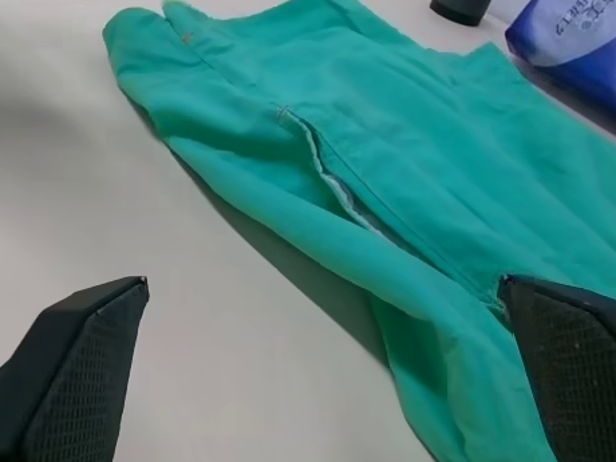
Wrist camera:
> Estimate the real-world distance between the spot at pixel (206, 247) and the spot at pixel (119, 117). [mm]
94
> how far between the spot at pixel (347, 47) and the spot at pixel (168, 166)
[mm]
175
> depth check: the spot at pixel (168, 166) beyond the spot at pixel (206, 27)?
Nope.
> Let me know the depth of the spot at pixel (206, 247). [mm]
223
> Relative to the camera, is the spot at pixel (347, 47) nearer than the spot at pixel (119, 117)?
Nope.
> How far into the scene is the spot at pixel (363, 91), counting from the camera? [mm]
324
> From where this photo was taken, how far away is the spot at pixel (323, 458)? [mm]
168
